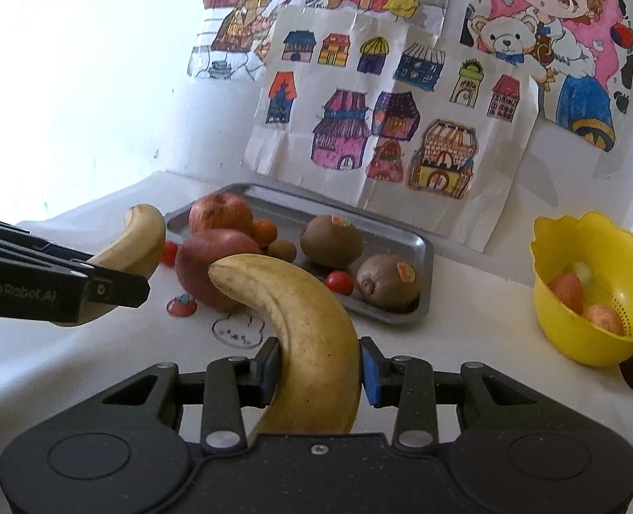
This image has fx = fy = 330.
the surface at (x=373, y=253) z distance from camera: 40 cm
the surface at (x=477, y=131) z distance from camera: 37 cm
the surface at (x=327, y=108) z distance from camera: 42 cm
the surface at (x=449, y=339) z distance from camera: 28 cm
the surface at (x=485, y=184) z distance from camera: 39 cm
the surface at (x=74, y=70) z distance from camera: 53 cm
